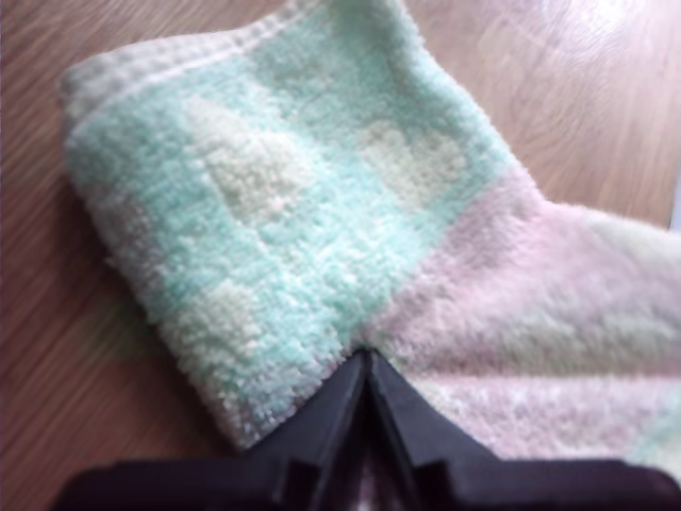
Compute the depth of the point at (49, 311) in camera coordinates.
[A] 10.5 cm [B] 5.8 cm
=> [A]
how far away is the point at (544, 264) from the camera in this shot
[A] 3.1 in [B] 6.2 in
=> [B]
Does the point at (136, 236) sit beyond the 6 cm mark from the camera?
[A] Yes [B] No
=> [A]
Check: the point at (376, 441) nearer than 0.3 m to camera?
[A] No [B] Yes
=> [B]
